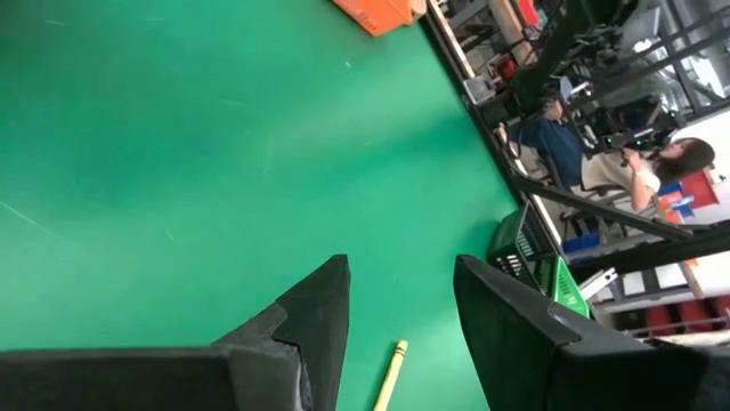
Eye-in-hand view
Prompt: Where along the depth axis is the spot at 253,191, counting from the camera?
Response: 26.8cm

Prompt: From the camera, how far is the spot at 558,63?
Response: 53.5cm

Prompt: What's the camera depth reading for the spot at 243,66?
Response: 30.5cm

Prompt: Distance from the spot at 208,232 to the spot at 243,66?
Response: 15.3cm

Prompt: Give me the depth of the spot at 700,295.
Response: 316.8cm

